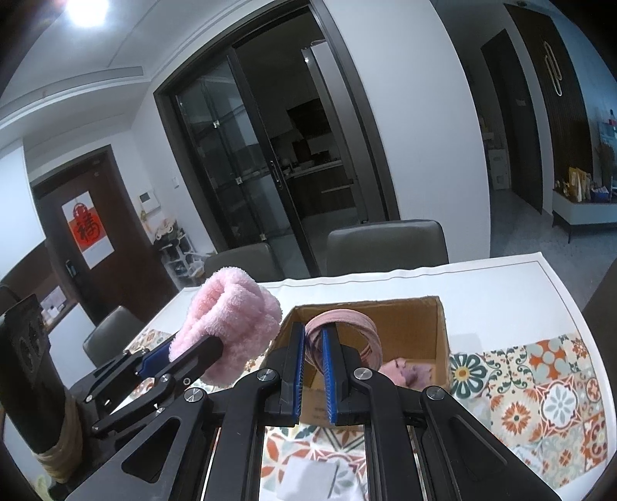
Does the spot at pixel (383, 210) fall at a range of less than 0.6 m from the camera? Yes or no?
no

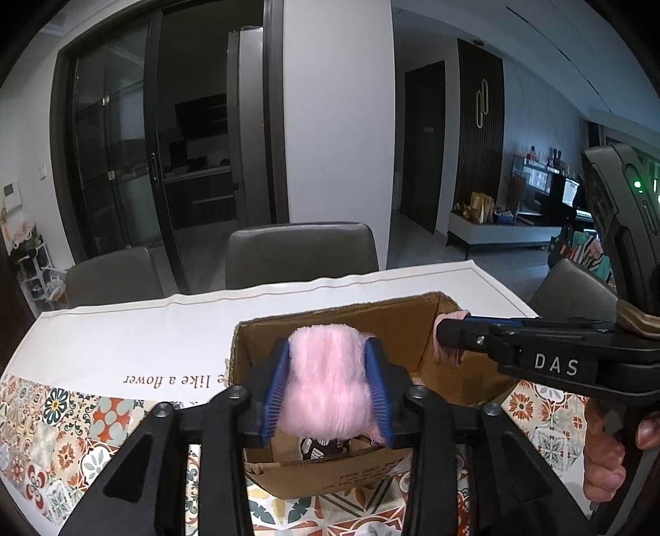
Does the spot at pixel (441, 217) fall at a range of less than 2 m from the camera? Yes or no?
no

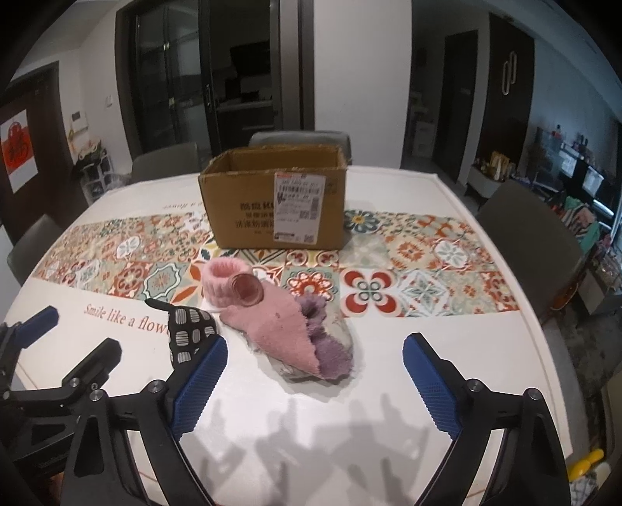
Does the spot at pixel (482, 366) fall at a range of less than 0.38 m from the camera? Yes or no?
yes

